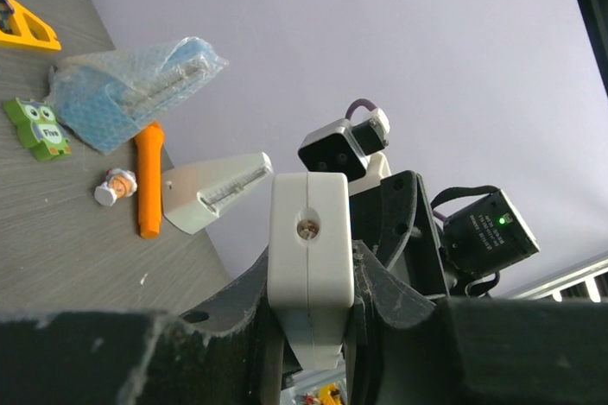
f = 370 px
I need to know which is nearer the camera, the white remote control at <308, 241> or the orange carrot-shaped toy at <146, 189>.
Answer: The white remote control
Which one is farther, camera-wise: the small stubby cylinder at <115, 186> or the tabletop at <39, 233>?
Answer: The small stubby cylinder
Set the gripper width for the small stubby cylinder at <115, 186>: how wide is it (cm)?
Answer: Approximately 5.8cm
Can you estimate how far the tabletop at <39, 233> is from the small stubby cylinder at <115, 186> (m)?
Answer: Approximately 0.129m
